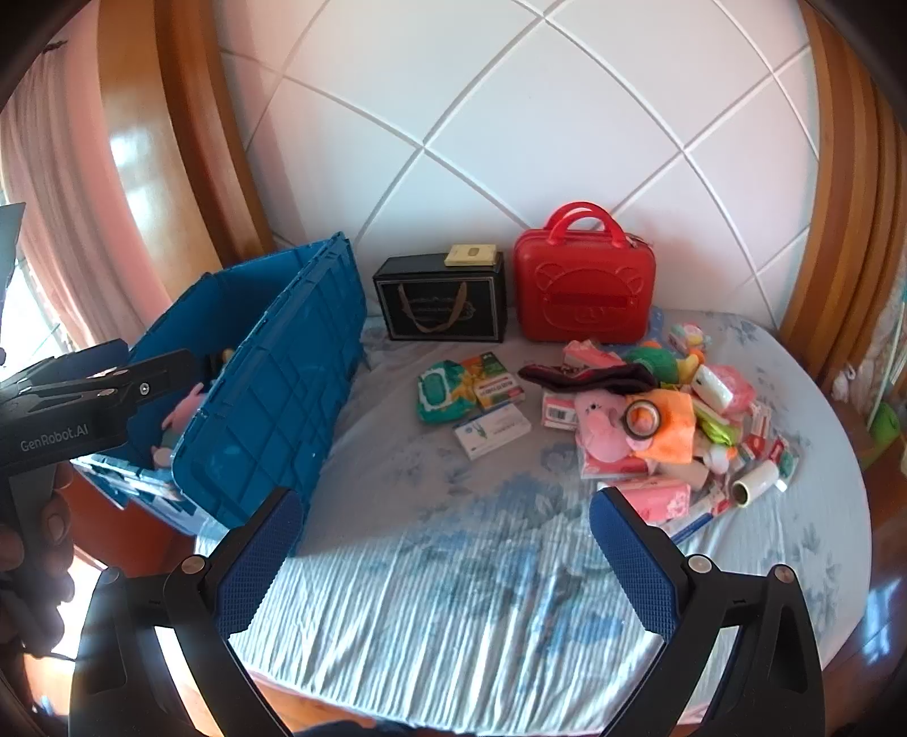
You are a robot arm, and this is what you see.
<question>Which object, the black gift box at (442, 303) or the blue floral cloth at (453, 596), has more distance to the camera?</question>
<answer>the black gift box</answer>
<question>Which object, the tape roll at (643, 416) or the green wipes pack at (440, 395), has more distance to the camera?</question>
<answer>the green wipes pack</answer>
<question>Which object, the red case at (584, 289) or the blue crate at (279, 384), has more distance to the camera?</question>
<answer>the red case</answer>
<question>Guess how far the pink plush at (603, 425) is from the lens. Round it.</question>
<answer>approx. 44 centimeters</answer>
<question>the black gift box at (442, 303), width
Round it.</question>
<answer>approx. 21 centimeters</answer>
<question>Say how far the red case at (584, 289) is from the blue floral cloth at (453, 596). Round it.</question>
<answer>approx. 59 centimeters</answer>
